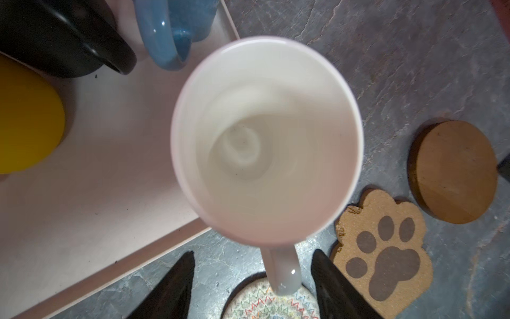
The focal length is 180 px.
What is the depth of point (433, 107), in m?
0.213
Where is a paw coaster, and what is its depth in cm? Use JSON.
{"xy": [386, 256], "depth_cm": 18.9}
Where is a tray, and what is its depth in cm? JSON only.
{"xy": [82, 193], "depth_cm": 15.3}
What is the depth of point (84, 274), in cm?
15.2
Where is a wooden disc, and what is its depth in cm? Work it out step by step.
Location: (452, 171)
Edge pixels: (452, 120), (452, 223)
Span in pixels = 223 - 120 = 103 px
Physical span ~ 10.8 cm
Depth = focal length * physical span / span in pixels = 180 * 10.8 / 103 = 18.9 cm
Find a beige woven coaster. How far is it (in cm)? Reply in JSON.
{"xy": [270, 303], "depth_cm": 16.9}
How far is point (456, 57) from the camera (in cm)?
22.0
